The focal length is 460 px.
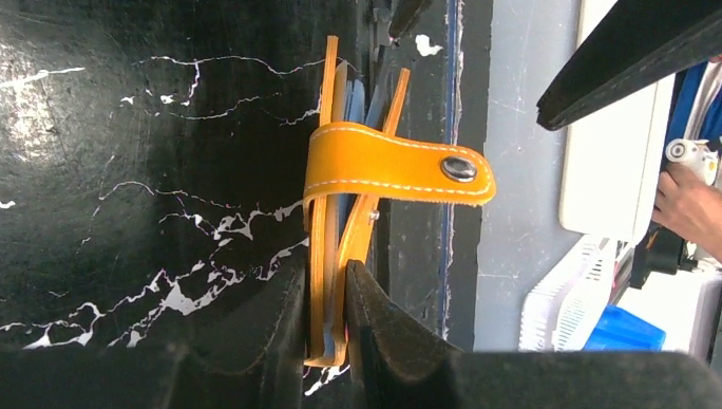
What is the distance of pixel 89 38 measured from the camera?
13.0 cm

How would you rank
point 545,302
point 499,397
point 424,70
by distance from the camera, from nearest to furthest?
point 499,397, point 424,70, point 545,302

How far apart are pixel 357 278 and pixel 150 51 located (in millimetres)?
100

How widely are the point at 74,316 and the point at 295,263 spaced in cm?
7.3

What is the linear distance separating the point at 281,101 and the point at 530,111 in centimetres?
30.1

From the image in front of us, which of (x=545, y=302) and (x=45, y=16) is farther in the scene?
(x=545, y=302)

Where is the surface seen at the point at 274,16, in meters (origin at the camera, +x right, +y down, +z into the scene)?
(-0.035, -0.076, 0.183)

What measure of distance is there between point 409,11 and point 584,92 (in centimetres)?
5.2

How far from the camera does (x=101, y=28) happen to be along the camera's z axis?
133 millimetres

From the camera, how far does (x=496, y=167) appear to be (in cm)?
38.1

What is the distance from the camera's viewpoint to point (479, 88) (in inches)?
13.15

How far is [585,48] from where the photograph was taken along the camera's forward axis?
0.136 metres

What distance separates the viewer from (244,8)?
0.171 metres

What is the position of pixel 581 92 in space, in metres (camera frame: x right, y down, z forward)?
(0.059, -0.030, 0.128)

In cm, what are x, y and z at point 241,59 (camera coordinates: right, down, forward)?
(-4.6, -5.5, 17.3)

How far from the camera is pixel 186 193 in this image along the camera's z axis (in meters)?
0.163

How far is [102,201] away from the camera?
5.49 inches

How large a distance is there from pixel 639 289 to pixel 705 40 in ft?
3.048

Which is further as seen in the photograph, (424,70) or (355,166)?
(424,70)

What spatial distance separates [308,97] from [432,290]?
180mm

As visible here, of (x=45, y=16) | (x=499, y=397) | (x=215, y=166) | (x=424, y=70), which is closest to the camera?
(x=499, y=397)

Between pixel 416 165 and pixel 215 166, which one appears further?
pixel 215 166

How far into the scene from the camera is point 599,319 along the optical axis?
0.621m
